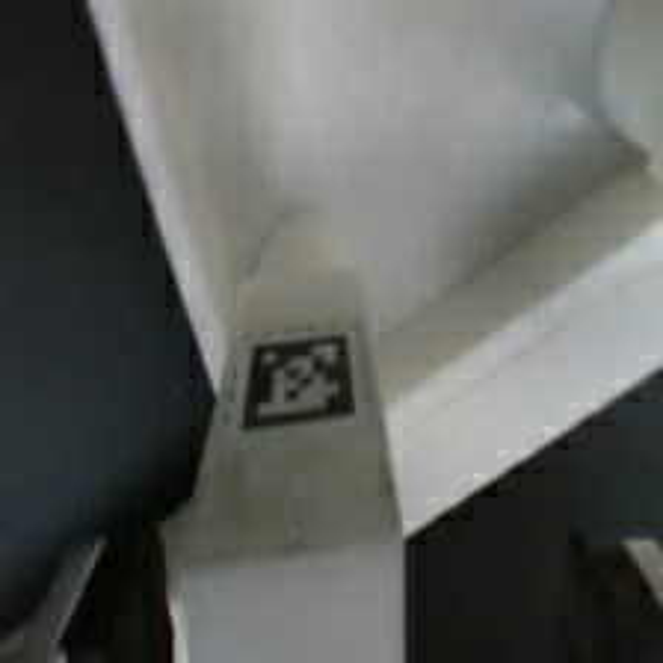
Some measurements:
est. distance the white panel @ column 445, row 149 to the white stubby leg @ column 291, row 489:
10 centimetres.
lens-to-white stubby leg @ column 291, row 489 distance:
7 centimetres.
the white panel @ column 445, row 149 distance to camera:
15 centimetres.
estimated depth of the spot at pixel column 48, row 418:
16 centimetres.
depth gap the spot at pixel column 66, row 510 vs the spot at pixel column 492, row 433:
3 centimetres.
more remote of the spot at pixel column 93, row 122 and the spot at pixel column 108, row 430:
The spot at pixel column 108, row 430.
